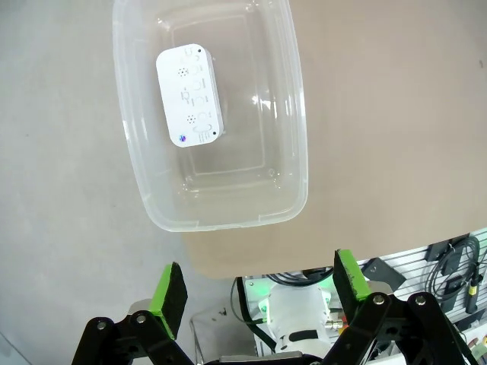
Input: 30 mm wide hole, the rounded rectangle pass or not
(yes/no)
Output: No
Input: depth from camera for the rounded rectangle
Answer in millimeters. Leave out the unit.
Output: 344
